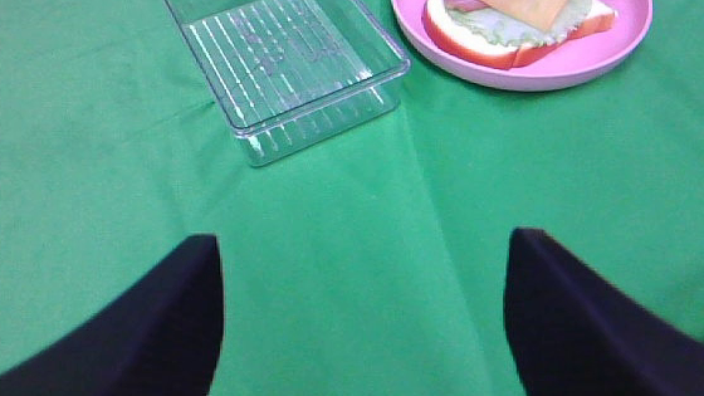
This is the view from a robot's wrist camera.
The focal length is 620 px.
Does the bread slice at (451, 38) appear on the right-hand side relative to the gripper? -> yes
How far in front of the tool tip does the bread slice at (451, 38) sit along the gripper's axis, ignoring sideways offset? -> around 376 mm
